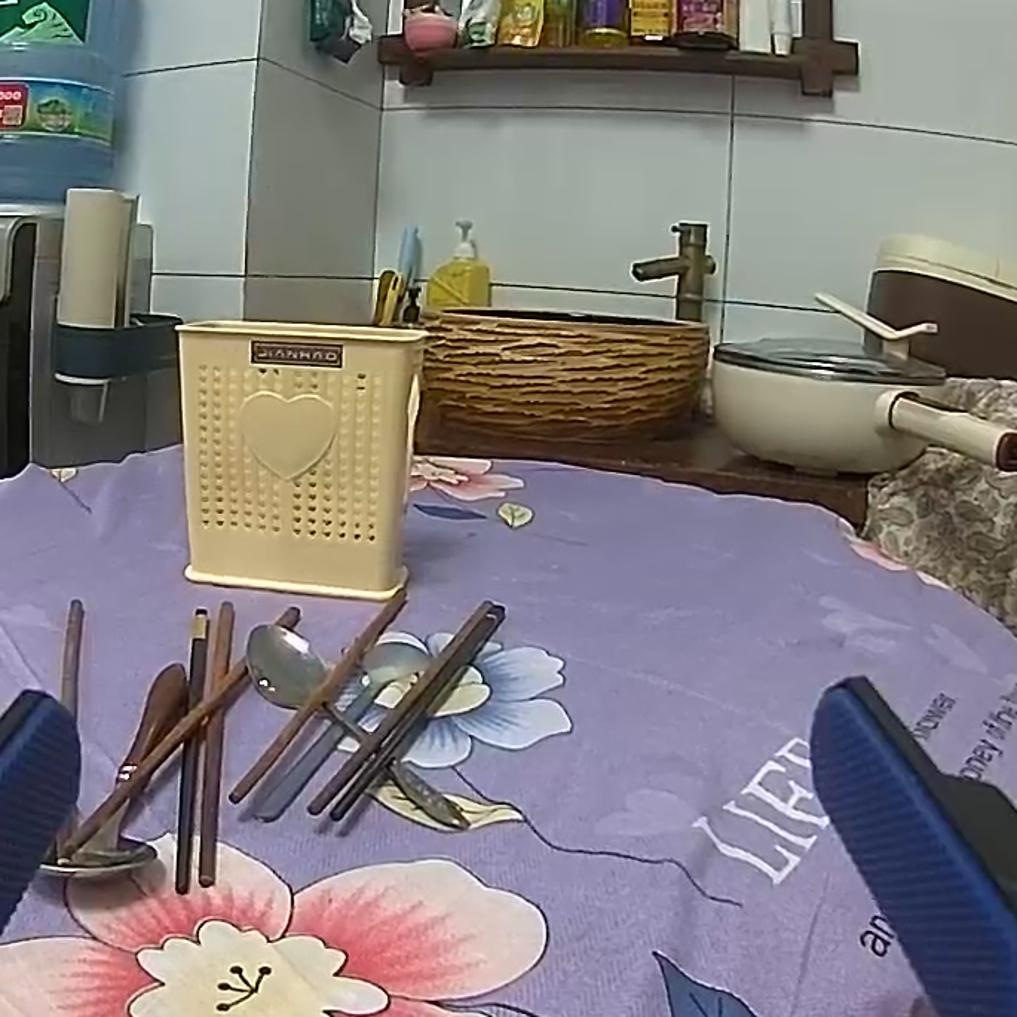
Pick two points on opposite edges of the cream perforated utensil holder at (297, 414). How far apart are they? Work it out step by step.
Real size ≈ 13.5 cm
Edge pixels: (184, 449), (407, 465)
Apparent size = √((407 − 184)² + (465 − 449)²) = 224 px
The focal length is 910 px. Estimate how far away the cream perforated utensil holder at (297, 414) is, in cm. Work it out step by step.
Distance from the camera = focal length × real size / apparent size = 910 × 13.5 / 224 = 54.8 cm
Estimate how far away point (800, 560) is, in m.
0.593
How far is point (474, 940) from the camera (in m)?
0.237
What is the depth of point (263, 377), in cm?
51.4
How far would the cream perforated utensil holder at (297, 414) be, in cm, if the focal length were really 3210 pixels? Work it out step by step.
Distance from the camera = focal length × real size / apparent size = 3210 × 13.5 / 224 = 193.5 cm
